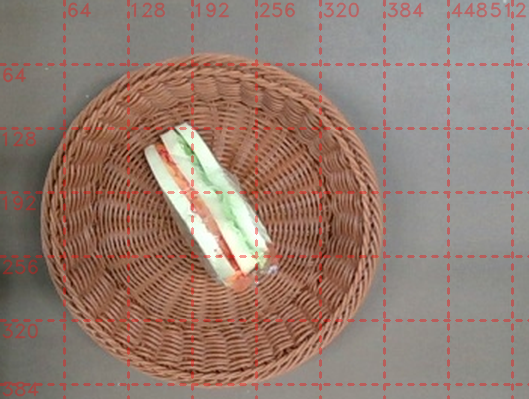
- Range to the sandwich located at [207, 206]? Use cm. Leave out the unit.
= 45.6
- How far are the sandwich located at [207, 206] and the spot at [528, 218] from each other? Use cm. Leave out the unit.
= 31.4
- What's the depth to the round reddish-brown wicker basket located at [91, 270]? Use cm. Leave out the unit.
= 53.0
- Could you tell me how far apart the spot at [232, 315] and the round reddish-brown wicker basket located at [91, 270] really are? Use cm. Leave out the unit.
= 14.2
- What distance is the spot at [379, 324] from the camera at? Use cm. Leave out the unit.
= 58.4
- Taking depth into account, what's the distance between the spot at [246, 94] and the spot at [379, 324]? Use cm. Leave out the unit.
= 26.1
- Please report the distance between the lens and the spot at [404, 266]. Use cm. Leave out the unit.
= 57.3
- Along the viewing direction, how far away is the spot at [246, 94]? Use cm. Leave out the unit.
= 50.2
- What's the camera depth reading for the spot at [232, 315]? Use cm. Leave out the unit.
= 56.1
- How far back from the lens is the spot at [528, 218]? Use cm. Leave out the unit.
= 57.0
